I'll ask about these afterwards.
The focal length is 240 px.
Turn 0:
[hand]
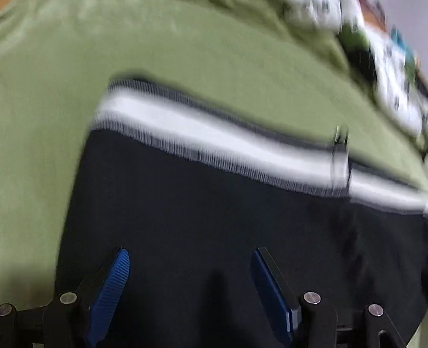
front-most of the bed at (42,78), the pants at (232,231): pants
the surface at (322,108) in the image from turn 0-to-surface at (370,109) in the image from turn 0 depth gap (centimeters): 18.9
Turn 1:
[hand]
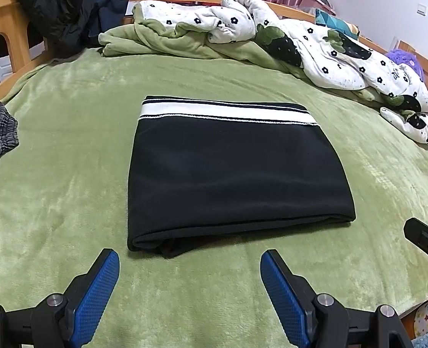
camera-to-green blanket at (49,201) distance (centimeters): 27.5
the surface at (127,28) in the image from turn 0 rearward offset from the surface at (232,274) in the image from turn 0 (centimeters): 15.8
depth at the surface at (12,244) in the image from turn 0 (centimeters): 10.5
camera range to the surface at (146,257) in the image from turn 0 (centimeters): 13.7
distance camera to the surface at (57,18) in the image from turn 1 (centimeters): 54.9
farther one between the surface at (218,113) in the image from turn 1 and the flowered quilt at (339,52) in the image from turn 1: flowered quilt at (339,52) in the image from turn 1
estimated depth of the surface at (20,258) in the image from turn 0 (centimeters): 10.3
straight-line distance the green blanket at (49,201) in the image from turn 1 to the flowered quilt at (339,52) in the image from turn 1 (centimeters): 101.4
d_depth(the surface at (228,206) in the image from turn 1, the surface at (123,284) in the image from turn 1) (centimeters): 5.5
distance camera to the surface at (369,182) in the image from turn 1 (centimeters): 42.5
